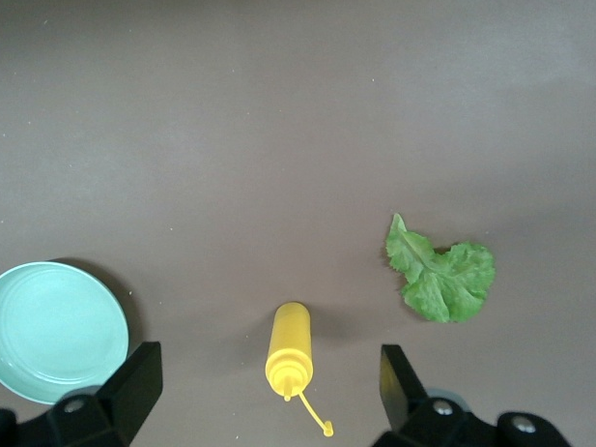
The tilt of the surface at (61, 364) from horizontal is 1 degree.
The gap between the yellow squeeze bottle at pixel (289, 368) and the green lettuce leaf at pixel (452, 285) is 12.1 cm.
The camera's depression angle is 80 degrees.
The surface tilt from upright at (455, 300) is 74 degrees.
